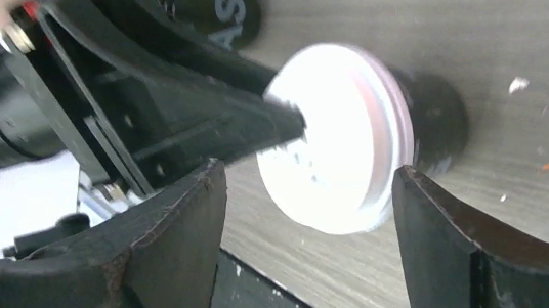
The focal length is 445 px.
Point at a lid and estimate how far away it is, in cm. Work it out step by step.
Pixel: (340, 140)
Edge pixels: (322, 231), (355, 47)
Size in the image = sqrt((355 - 322)^2 + (231 - 47)^2) = 187 px
Physical size ≈ 8.5 cm
Distance from the camera = focal length * physical size / size in the image = 445 * 8.5 / 187 = 20.2 cm
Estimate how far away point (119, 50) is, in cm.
18.3
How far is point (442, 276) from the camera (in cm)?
8.9
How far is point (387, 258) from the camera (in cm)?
29.9
